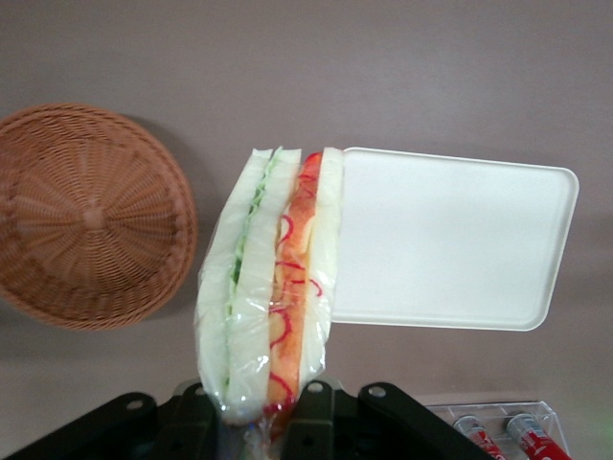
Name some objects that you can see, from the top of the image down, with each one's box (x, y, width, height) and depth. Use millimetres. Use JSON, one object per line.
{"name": "brown wicker basket", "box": [0, 104, 197, 226], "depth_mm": 511}
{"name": "white rectangular tray", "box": [332, 148, 247, 183], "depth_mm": 570}
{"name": "clear plastic container", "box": [426, 401, 144, 59], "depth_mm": 656}
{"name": "red can", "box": [453, 415, 54, 45], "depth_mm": 644}

